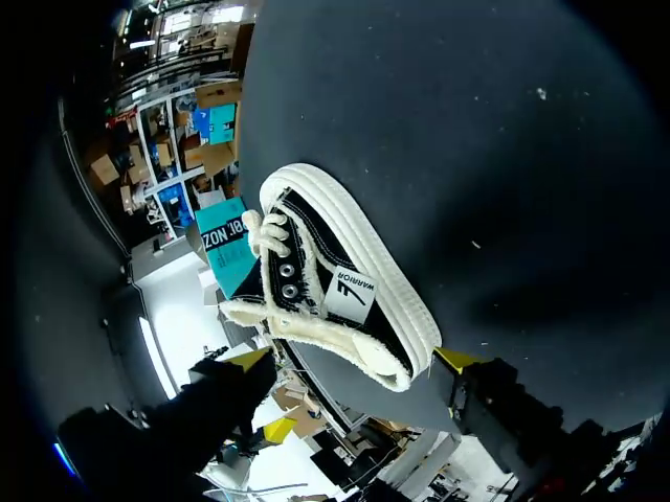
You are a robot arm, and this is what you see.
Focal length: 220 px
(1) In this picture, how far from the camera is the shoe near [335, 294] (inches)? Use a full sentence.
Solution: The distance between the camera and the shoe near [335, 294] comes out to 6.3 inches.
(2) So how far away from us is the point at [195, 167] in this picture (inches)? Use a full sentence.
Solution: Relative to the camera, the point at [195, 167] sits at a depth of 83.1 inches.
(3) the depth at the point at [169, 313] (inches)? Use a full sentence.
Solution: The camera sees the point at [169, 313] at a depth of 101.9 inches.
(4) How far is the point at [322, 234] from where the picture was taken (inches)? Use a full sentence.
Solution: The point at [322, 234] lies at roughly 7.0 inches from the camera.
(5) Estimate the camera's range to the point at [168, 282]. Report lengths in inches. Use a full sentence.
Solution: The distance between the lens and the point at [168, 282] is 108.8 inches.
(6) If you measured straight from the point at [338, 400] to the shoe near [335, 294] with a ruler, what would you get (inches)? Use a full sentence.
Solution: Going straight from the point at [338, 400] to the shoe near [335, 294] covers 24.6 inches.
